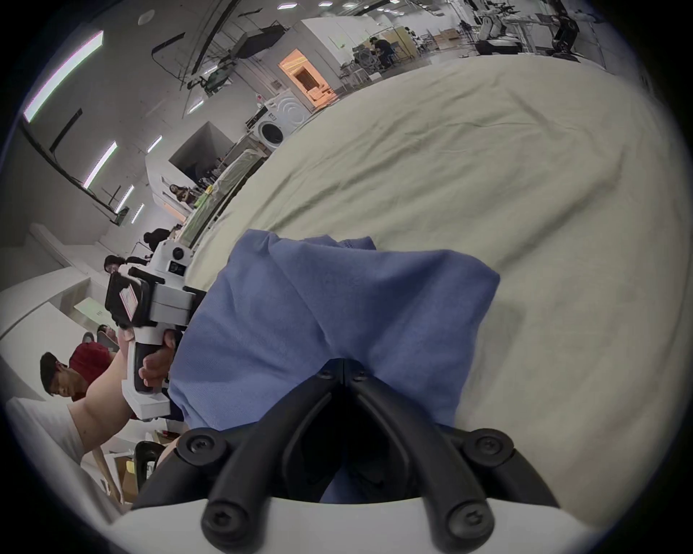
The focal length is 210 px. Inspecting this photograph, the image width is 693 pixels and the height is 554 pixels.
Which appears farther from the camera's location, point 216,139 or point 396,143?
point 216,139

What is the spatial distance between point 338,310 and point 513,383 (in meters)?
0.093

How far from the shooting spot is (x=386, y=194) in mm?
176

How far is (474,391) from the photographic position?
7.3cm

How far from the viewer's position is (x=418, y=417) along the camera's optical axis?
62mm

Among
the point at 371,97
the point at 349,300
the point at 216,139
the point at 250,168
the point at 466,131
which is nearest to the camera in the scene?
the point at 349,300

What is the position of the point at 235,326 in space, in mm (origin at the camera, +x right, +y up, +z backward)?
(-73, -32, -121)

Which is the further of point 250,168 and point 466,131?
point 250,168

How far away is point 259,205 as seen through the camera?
1.316ft

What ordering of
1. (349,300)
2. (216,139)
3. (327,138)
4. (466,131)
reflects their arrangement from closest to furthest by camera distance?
(349,300) < (466,131) < (327,138) < (216,139)

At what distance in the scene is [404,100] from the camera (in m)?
0.311

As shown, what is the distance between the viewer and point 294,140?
69.3 centimetres

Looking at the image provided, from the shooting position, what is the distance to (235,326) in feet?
0.397

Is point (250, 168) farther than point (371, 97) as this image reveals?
Yes

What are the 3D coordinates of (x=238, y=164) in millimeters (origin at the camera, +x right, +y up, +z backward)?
(-902, 950, -1402)

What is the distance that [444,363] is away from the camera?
7.5 cm

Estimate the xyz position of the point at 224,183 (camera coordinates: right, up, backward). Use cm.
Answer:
(-96.5, 75.0, -133.6)

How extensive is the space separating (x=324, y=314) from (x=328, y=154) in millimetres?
332

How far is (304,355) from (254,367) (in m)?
0.037

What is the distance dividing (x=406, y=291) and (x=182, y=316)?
215 mm

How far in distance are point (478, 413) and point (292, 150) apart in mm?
730

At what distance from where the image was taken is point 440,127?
0.620 feet

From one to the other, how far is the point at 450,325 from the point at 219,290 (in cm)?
15.1
